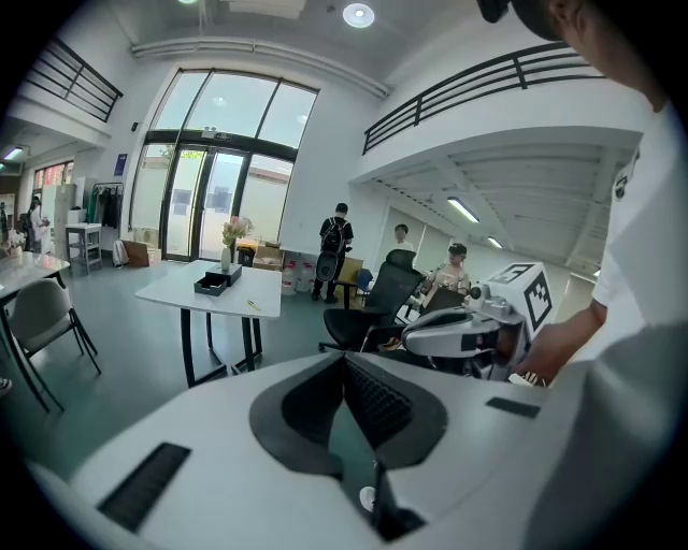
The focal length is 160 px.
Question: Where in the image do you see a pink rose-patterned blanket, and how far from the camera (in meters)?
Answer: no pink rose-patterned blanket in this image

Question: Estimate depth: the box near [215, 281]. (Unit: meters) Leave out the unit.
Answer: 0.75

